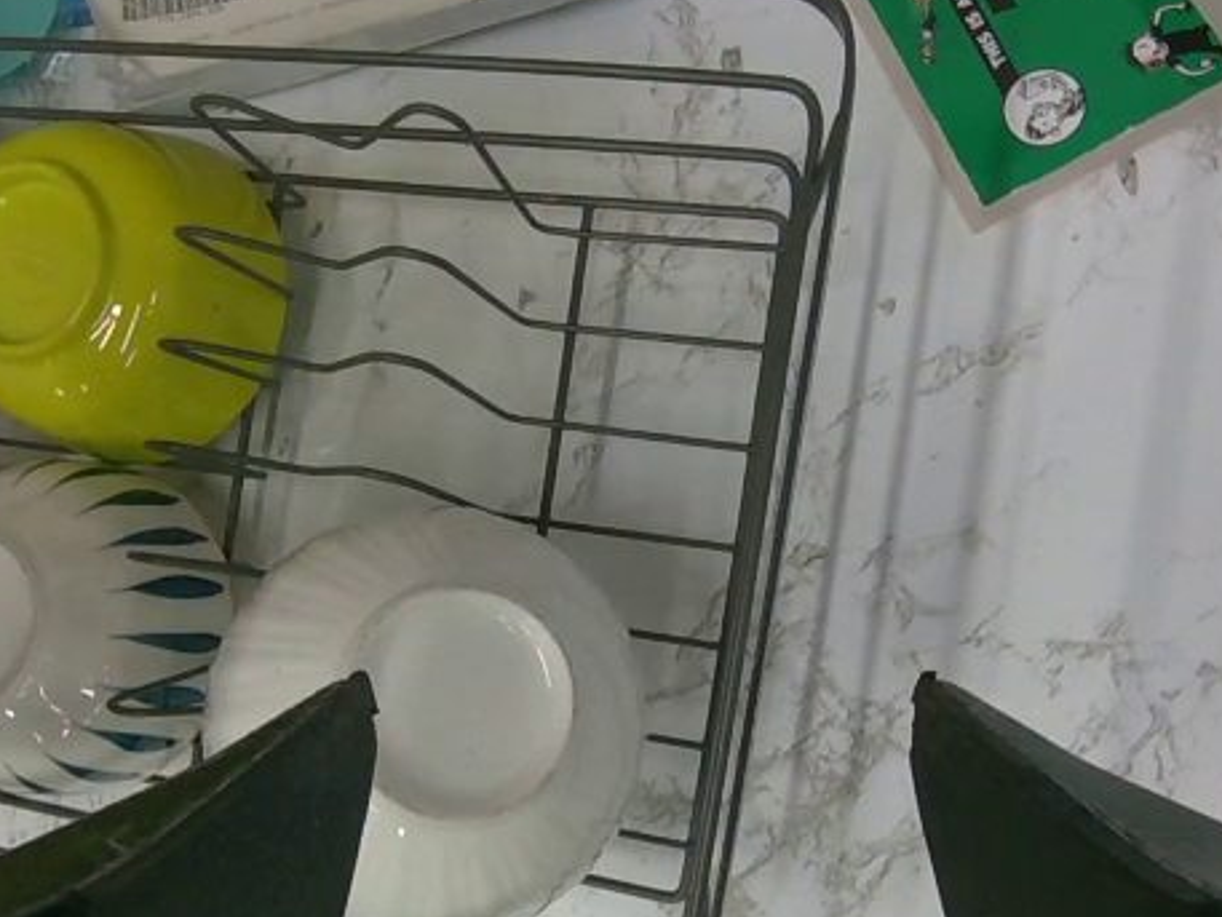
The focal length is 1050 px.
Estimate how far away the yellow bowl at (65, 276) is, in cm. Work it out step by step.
Actual size: about 10.1 cm
Edges: (39, 429), (184, 140)
Apparent size = sqrt((184 - 39)^2 + (429 - 140)^2) = 323 px
Depth = focal length * actual size / apparent size = 1050 * 10.1 / 323 = 32.8 cm
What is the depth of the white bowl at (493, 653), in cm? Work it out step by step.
Actual size: about 10.6 cm
Edges: (306, 547), (570, 883)
Apparent size = sqrt((570 - 306)^2 + (883 - 547)^2) = 427 px
Depth = focal length * actual size / apparent size = 1050 * 10.6 / 427 = 26.1 cm
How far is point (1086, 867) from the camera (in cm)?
9.0
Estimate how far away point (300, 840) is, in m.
0.12
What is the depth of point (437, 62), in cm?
32.0
